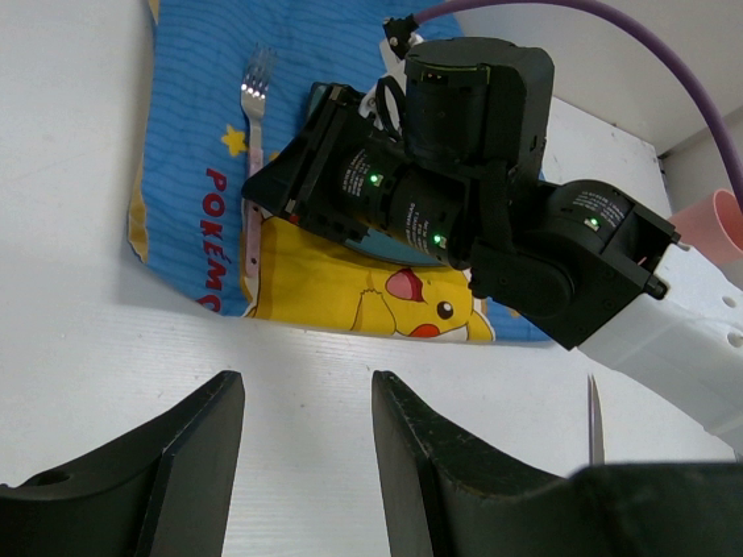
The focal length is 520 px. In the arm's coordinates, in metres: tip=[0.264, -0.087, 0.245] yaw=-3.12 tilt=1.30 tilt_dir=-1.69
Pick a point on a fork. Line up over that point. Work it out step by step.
Fork: pixel (258, 71)
Spot straight below the gripper: (157, 464)
Offset right in the image ~ 0.044 m
Offset up in the image ~ 0.347 m
Image right, in the arm's axes = (cos(yaw), sin(yaw)) = (cos(-3.12), sin(-3.12)) = (-1.000, -0.022)
Image up, in the arm's axes = (-sin(yaw), cos(yaw)) = (0.022, -1.000)
Move = offset right * image right + offset up * image up = 0.044 * (-1.000, -0.022) + 0.347 * (0.022, -1.000) = (-0.036, -0.348) m
New position = tip + move = (0.264, -0.087) + (-0.036, -0.348) = (0.228, -0.435) m
Length of the move = sqrt((-0.036)**2 + (-0.348)**2) = 0.350 m
Lined up before moving (within 0.02 m)? 0.350 >= 0.02, so no
